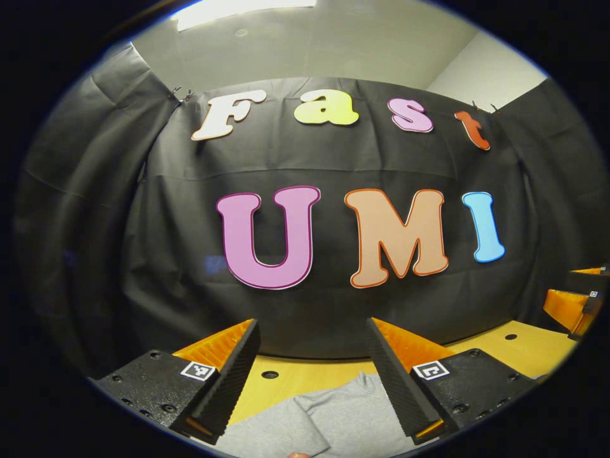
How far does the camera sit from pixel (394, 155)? The z-distance from the camera to pixel (394, 155) is 578 millimetres.
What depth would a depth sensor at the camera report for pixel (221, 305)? The camera depth at pixel (221, 305) is 549 millimetres.
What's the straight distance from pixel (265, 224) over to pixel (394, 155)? Pixel (394, 155) lies at a distance from pixel (265, 224) of about 478 millimetres.
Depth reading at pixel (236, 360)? Seen from the camera, pixel (236, 360) lies at a depth of 82 millimetres.
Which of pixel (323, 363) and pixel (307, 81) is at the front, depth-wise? Of pixel (307, 81) and pixel (323, 363), the one nearer the lens is pixel (323, 363).
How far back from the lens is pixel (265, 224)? The distance from the camera to pixel (265, 224) is 570 millimetres.
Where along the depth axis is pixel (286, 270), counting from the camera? Seen from the camera, pixel (286, 270) lies at a depth of 540 millimetres.
